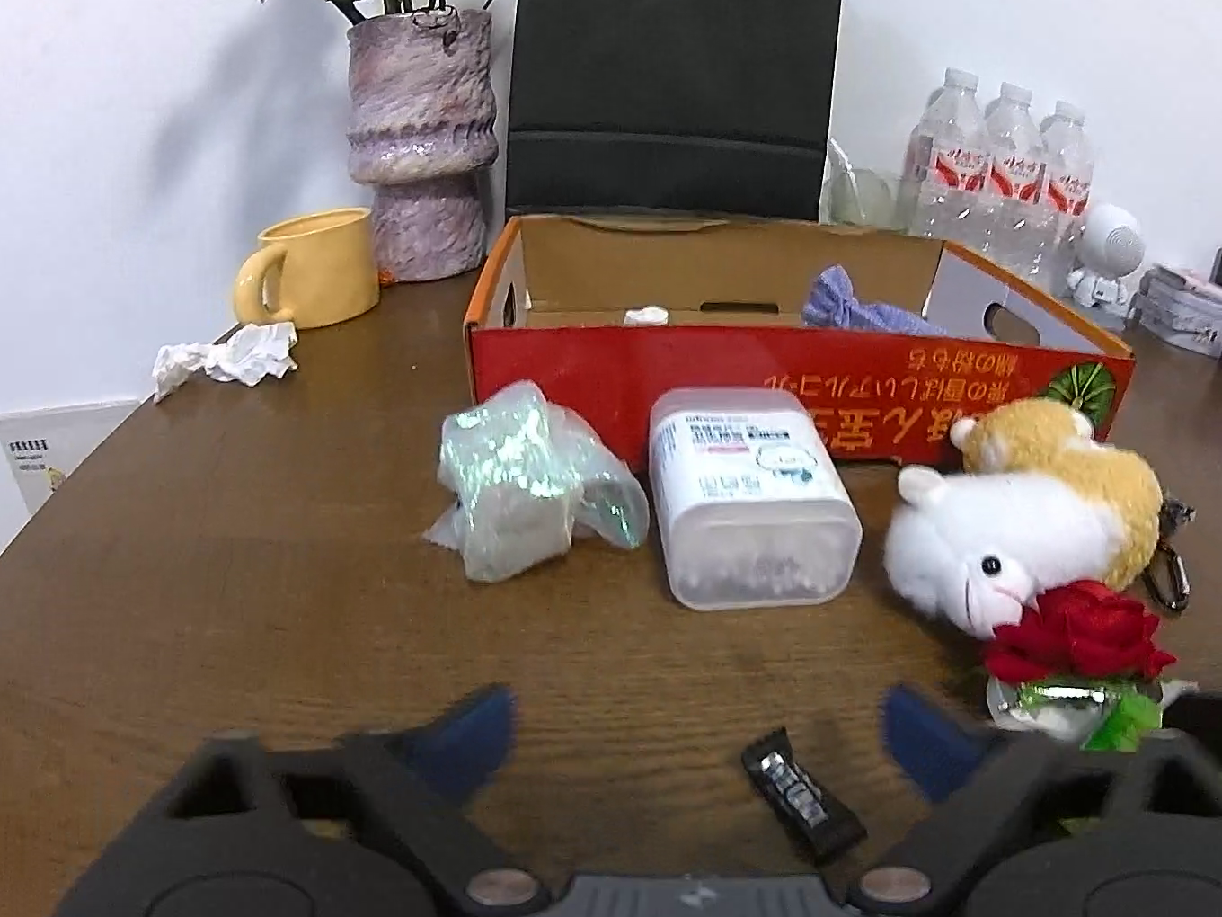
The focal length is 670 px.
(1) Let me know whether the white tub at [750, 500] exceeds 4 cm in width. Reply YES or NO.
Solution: YES
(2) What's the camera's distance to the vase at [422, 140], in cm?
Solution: 43.6
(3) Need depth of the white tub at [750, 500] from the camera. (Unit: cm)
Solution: 21.1
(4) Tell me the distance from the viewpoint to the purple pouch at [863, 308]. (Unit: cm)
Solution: 37.8
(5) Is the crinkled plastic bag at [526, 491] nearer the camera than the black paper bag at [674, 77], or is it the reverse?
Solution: crinkled plastic bag
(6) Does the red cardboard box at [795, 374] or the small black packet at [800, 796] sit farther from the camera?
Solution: red cardboard box
